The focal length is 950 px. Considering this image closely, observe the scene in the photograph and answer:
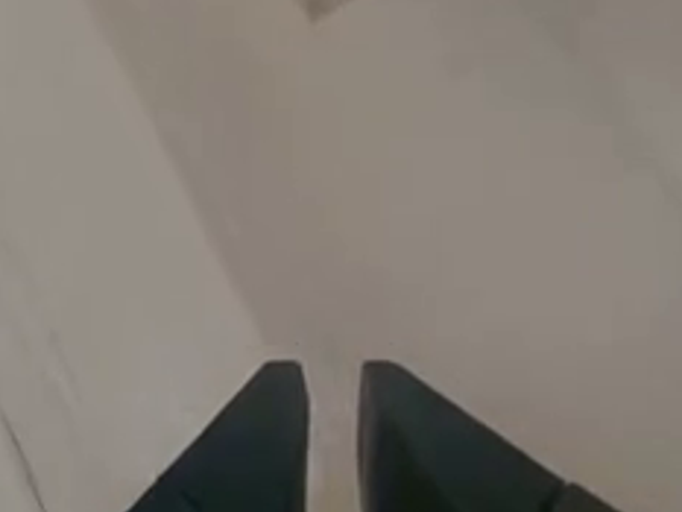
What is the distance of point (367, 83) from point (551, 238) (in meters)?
0.055

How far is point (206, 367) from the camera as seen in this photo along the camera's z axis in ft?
0.716

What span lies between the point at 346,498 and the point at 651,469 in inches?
2.43

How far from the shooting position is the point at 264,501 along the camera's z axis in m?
0.071

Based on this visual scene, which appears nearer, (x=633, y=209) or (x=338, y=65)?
(x=633, y=209)

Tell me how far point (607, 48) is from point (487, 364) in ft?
0.240

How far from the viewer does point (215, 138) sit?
0.229m

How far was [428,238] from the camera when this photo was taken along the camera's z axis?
21.3 centimetres

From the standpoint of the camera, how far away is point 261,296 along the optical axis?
0.718ft

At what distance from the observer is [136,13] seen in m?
0.240

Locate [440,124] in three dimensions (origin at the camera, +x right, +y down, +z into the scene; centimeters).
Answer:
(2.2, -3.0, 21.7)

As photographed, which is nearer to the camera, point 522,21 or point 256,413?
point 256,413

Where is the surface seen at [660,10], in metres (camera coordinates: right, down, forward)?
(0.067, -0.053, 0.211)

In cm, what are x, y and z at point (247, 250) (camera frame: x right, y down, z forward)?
(-2.2, -0.1, 22.2)

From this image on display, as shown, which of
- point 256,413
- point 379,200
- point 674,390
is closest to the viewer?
point 256,413

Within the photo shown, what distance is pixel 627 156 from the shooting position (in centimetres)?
20.7

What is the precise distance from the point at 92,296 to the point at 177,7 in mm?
76

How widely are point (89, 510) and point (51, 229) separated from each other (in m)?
0.070

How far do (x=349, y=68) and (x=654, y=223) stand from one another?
0.248ft

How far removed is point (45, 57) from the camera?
24.4 centimetres

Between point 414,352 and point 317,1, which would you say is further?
point 317,1

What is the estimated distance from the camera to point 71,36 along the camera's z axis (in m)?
0.243

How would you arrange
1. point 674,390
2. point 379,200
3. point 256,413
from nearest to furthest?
point 256,413, point 674,390, point 379,200
